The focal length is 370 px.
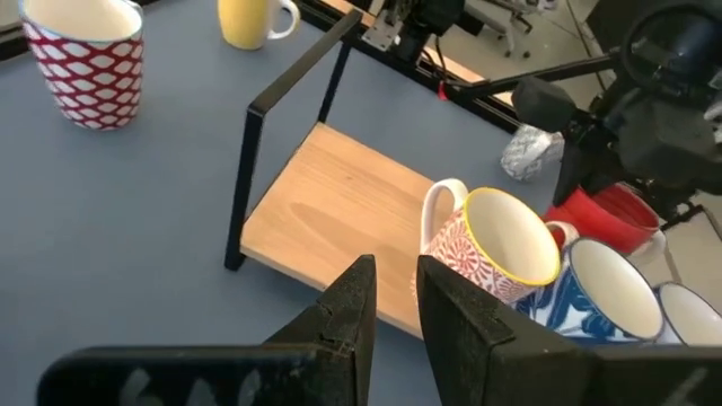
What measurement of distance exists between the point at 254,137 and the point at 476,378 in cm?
18.7

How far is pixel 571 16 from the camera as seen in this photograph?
4911 mm

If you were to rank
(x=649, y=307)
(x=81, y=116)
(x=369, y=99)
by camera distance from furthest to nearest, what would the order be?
(x=369, y=99) → (x=81, y=116) → (x=649, y=307)

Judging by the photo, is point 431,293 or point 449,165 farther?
point 449,165

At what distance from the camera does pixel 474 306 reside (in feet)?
0.238

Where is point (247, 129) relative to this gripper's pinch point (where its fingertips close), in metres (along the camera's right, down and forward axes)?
(-0.078, -0.064, 0.102)

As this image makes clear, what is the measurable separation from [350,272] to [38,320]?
0.929 ft

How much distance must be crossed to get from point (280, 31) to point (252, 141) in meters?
0.483

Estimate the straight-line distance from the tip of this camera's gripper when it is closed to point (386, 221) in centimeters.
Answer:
26.5

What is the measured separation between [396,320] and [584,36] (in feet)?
18.099

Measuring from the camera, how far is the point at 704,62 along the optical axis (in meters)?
0.251

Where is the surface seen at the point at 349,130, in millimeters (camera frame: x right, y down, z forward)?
(-21, -108, 518)

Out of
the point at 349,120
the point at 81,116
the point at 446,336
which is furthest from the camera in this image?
the point at 349,120

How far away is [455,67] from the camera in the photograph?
789mm

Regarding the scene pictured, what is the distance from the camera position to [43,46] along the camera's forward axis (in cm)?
28.8

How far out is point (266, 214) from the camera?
0.324 meters

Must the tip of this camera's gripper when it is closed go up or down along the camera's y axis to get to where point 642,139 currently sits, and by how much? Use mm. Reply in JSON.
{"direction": "up", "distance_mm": 67}

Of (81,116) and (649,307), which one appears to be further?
(81,116)

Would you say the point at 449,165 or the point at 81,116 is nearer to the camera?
the point at 81,116

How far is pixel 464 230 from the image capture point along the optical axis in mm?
257

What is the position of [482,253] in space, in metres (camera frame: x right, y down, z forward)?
(0.080, 0.031, 0.246)

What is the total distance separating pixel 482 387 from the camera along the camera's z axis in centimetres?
6.1

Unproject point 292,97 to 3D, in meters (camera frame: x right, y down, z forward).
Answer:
(-0.101, -0.154, 0.516)

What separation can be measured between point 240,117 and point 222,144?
0.056 meters

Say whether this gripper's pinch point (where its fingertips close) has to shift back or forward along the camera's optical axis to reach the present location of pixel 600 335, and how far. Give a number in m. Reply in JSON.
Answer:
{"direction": "forward", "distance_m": 0.146}

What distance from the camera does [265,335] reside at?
0.303m

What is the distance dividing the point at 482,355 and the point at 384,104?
571 millimetres
